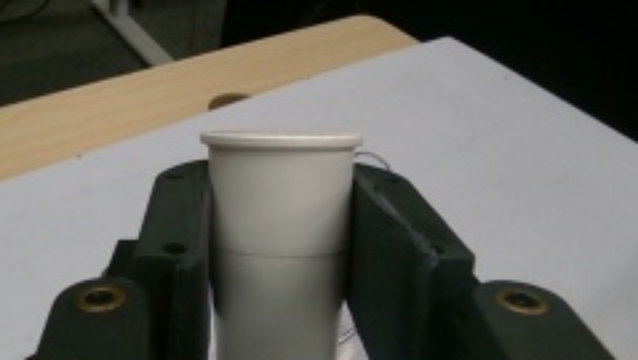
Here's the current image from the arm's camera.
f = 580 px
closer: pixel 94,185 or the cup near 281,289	cup near 281,289
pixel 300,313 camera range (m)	0.094
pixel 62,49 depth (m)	1.552
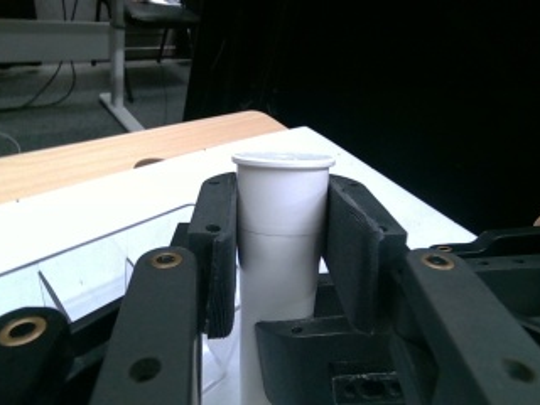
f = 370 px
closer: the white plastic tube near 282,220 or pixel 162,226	white plastic tube near 282,220
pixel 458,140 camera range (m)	0.878
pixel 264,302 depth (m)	0.100
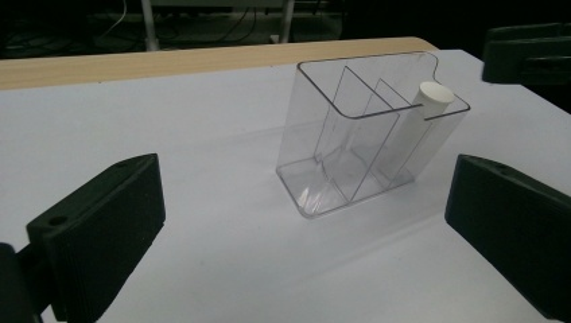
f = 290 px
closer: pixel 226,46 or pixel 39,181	pixel 39,181
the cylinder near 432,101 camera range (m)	0.213
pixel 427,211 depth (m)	0.257
